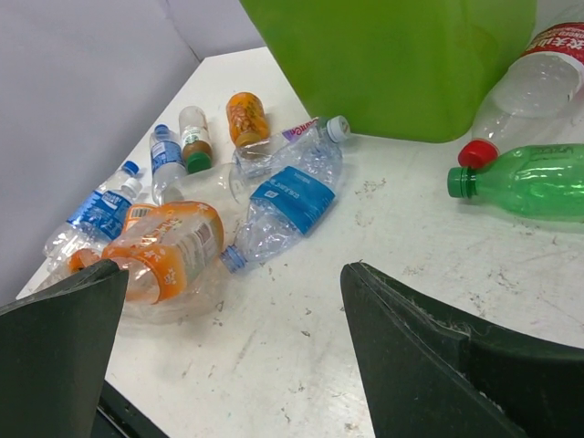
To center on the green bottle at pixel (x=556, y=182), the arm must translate right.
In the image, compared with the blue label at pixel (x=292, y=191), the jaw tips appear lower.
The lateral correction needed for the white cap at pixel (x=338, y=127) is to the right.
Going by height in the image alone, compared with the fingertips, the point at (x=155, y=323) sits lower.
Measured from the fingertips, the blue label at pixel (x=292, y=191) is 0.351 metres away.
